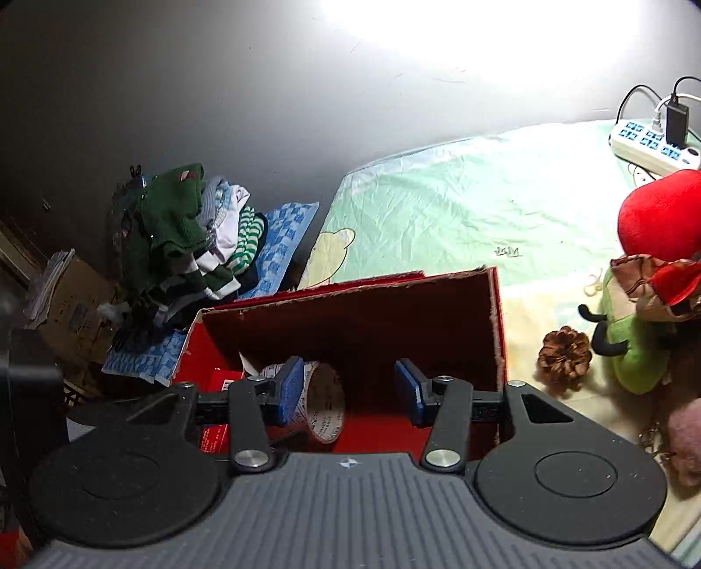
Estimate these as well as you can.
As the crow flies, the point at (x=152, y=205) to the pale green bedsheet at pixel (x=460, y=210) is 46 centimeters.
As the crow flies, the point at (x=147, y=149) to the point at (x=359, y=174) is 59 centimeters.
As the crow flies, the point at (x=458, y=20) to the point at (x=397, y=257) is 40 centimeters.
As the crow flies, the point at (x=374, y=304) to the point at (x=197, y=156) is 68 centimeters.
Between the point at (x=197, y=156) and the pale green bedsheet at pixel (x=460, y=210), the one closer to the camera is the pale green bedsheet at pixel (x=460, y=210).
